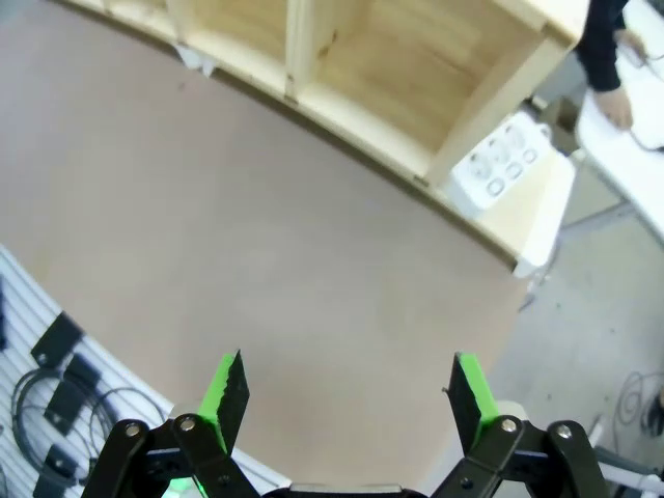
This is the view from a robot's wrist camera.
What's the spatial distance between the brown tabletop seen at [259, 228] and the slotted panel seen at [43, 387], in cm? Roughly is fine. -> 51 cm
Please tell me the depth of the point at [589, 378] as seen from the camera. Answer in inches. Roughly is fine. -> 58 in
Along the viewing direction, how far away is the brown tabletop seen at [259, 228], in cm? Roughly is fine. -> 47 cm
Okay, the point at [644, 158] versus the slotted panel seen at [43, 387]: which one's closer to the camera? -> the slotted panel seen at [43, 387]
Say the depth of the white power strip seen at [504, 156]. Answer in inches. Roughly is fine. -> 17 in
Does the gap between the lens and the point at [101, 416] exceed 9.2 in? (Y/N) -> Y
